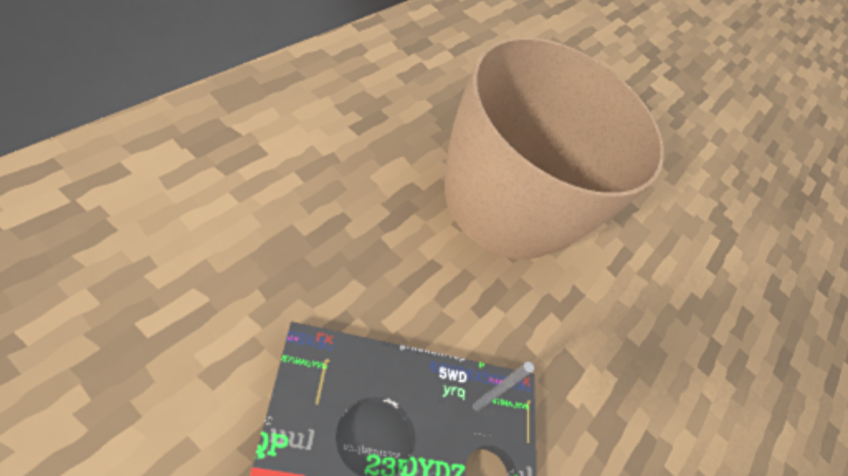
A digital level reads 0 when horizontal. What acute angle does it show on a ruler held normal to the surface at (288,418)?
around 90 degrees

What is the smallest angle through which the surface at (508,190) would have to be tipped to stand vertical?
around 5 degrees

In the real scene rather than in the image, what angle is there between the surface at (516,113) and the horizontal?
around 79 degrees

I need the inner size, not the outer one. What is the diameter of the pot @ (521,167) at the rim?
around 13.1 cm

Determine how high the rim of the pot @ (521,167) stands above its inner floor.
around 9.6 cm

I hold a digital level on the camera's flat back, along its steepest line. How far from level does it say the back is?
around 38 degrees

